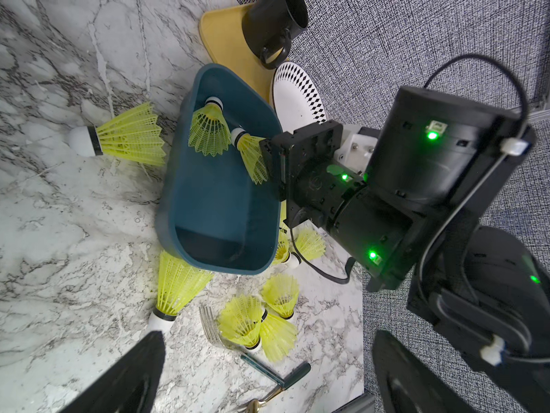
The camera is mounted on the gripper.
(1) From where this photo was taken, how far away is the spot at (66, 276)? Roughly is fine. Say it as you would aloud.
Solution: Twenty centimetres.
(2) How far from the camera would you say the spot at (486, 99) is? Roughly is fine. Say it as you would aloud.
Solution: Sixty-five centimetres.
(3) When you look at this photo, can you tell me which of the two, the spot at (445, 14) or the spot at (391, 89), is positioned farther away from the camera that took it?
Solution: The spot at (391, 89).
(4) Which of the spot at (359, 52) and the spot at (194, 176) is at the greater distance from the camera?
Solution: The spot at (359, 52).
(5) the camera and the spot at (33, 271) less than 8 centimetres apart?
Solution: No.
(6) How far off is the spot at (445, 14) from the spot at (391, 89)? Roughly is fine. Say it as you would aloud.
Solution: Seventeen centimetres.
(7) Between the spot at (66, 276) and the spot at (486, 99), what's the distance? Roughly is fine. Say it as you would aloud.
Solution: Ninety-three centimetres.
